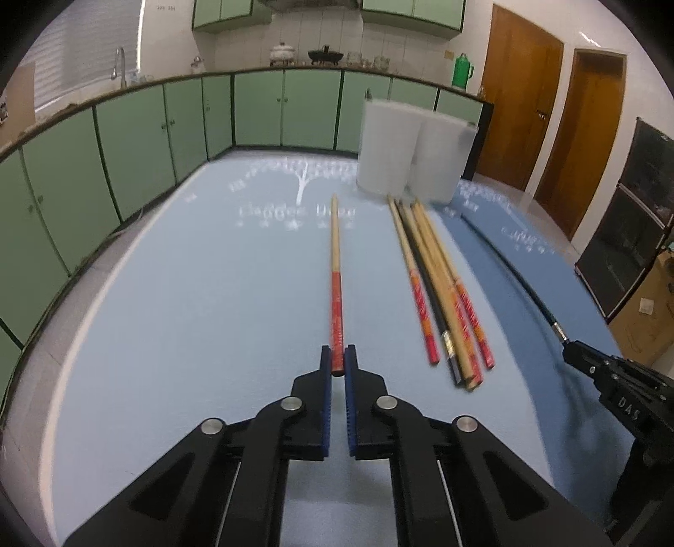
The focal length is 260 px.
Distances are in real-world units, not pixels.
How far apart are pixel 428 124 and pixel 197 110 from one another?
185.3cm

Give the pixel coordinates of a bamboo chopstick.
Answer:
(335, 269)

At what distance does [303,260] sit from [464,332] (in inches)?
5.68

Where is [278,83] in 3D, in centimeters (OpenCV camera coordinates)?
(-47.0, -163.5, 156.9)

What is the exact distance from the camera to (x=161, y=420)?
11.1 centimetres

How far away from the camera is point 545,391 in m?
0.143

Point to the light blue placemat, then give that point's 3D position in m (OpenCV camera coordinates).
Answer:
[189,303], at (-0.112, 0.013, 0.174)

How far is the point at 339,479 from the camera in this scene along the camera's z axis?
0.106 m

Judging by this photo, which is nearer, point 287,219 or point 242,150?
point 287,219

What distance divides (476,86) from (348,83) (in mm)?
1122

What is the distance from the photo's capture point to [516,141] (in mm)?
1919

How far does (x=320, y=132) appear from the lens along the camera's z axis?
1.861 metres

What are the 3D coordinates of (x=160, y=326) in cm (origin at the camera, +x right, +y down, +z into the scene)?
(-12.9, 2.9, 15.6)

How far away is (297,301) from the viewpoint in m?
0.188

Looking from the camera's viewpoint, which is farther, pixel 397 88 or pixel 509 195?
pixel 509 195

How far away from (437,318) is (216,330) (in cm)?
16.2

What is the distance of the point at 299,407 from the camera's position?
7.2 cm

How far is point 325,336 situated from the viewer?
0.169 meters

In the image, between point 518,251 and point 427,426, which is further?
point 518,251
